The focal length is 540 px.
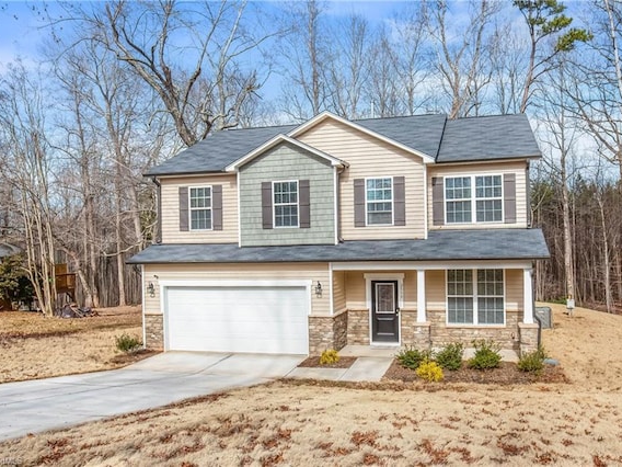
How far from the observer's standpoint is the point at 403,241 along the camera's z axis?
607 inches

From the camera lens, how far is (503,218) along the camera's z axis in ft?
50.1

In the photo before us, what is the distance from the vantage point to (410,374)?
40.3ft

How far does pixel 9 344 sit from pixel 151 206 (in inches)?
520

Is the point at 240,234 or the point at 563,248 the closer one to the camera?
the point at 240,234

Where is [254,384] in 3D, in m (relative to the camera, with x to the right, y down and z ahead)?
(-1.23, 3.30, 11.92)

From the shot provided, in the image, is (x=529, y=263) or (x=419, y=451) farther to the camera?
(x=529, y=263)

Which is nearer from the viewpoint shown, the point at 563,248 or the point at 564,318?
the point at 564,318

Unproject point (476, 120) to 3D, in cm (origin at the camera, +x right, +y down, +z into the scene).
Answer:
(571, -390, 1847)

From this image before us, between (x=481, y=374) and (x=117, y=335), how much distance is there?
1226cm

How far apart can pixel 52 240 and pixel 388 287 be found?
19409mm

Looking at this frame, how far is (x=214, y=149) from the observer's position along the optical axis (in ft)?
61.8

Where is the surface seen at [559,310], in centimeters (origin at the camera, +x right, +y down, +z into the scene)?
(1044, 325, 2251)

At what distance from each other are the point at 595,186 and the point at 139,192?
27974 millimetres

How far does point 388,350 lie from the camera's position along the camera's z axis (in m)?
15.1

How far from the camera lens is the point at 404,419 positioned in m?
8.31

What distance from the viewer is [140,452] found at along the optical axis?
22.6ft

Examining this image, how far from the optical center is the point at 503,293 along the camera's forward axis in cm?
1485

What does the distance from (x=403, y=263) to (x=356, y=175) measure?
10.8 feet

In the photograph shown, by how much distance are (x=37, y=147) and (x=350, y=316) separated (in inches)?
763

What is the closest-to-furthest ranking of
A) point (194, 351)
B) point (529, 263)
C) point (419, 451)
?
point (419, 451), point (529, 263), point (194, 351)

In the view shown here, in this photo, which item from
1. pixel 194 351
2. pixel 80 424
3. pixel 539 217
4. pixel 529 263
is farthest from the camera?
pixel 539 217

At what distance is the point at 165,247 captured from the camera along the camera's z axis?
1723cm
